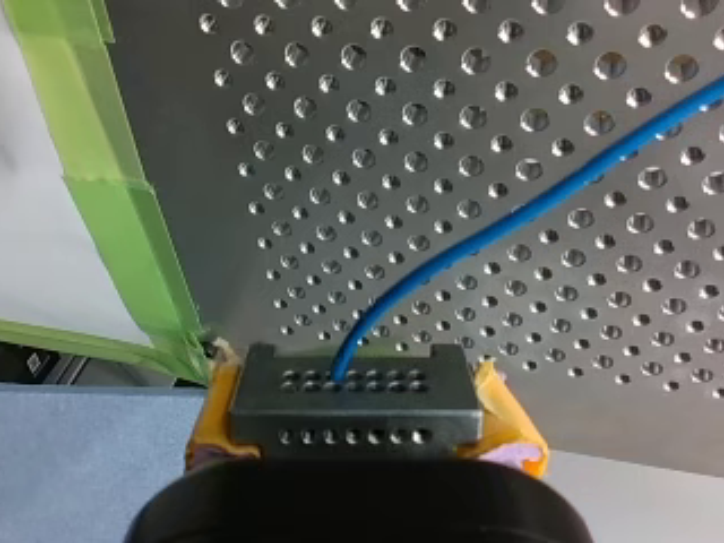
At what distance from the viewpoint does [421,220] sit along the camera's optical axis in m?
0.276

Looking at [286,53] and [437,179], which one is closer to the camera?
[286,53]

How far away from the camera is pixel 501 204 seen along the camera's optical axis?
0.260 metres

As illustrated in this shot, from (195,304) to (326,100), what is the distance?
0.153 m

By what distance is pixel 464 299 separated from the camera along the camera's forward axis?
0.302 meters

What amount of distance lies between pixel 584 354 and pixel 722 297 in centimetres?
6.2

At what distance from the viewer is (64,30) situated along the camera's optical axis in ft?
0.830

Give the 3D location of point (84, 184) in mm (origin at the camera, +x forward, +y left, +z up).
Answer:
(310, 127, 40)

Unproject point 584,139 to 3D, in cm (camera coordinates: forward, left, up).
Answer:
(23.3, -7.5, 4.4)

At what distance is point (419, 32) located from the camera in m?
0.221

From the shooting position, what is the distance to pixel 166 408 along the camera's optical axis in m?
0.418

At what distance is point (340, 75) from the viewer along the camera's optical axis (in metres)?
0.238

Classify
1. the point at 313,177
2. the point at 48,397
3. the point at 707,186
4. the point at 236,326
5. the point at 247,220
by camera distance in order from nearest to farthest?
the point at 707,186 → the point at 313,177 → the point at 247,220 → the point at 236,326 → the point at 48,397

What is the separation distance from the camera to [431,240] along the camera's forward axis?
0.926 feet

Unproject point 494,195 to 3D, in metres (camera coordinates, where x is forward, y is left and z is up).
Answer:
(0.260, -0.050, 0.029)

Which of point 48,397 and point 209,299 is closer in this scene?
point 209,299

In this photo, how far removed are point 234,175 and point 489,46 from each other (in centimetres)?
11.8

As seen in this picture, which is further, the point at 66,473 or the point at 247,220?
the point at 66,473

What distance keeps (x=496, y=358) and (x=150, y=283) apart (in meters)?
0.180

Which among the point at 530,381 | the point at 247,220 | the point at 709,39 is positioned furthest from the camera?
the point at 530,381

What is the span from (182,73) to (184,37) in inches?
0.60

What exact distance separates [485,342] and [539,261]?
0.059 meters

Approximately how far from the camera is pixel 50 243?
1.145 feet
